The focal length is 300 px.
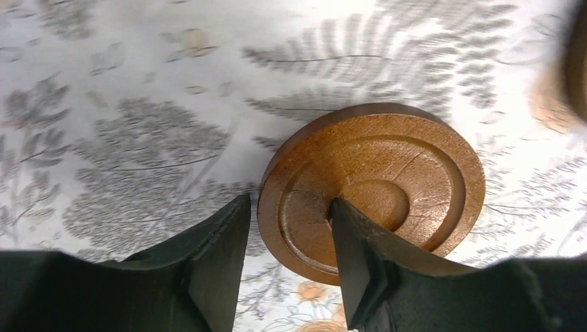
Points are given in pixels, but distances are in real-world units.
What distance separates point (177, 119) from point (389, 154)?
93mm

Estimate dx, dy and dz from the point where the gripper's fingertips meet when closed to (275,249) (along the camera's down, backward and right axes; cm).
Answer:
(2.4, -0.8, -0.8)

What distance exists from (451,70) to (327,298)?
0.514 feet

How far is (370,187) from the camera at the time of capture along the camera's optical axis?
13.9cm

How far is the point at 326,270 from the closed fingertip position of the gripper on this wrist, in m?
0.046

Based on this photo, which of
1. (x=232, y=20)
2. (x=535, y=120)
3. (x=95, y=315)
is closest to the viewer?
(x=95, y=315)

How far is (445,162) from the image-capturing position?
13.2 cm

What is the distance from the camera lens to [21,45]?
11.0 centimetres

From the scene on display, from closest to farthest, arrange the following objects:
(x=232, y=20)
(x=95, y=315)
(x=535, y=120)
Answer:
(x=95, y=315) < (x=232, y=20) < (x=535, y=120)

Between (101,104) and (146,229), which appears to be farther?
(146,229)

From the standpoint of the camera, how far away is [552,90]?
0.124 meters

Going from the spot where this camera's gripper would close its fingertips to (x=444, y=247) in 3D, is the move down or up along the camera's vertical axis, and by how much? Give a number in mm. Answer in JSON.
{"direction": "down", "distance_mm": 23}

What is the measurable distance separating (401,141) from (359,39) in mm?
45

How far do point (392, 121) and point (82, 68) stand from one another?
0.125m

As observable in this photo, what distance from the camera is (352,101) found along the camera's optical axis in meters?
0.125

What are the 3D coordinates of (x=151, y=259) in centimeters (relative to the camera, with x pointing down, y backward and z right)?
(2.2, -7.1, -3.4)

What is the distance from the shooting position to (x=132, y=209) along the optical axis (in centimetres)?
15.4

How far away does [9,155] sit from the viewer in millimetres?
135

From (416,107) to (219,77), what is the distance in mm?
83

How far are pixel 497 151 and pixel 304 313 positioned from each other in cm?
15.8

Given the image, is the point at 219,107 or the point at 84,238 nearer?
the point at 219,107

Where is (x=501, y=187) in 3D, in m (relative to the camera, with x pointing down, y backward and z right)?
(0.010, -0.152, 0.106)

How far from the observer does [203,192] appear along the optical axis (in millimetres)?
149

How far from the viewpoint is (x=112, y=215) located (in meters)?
0.156

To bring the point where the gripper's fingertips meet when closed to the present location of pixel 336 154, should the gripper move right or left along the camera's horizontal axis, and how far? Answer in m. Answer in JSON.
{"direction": "right", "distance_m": 0.020}

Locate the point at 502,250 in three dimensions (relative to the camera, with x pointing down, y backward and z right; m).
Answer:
(0.049, -0.178, 0.126)

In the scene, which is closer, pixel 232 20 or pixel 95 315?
pixel 95 315
